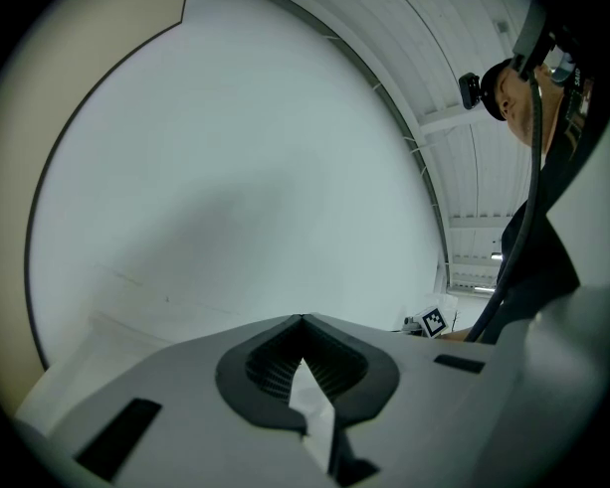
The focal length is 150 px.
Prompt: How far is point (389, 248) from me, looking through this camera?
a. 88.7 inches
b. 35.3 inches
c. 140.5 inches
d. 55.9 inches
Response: b

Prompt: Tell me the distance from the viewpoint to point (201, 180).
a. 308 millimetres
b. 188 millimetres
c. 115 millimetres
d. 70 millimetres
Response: a

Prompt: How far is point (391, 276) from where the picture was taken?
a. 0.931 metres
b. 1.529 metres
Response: a

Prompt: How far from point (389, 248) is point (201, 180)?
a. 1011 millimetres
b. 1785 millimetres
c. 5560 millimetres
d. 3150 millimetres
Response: a

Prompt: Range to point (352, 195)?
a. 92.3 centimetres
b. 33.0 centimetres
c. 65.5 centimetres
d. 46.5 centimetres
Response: c

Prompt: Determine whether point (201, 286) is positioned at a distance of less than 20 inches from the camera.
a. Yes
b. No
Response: a

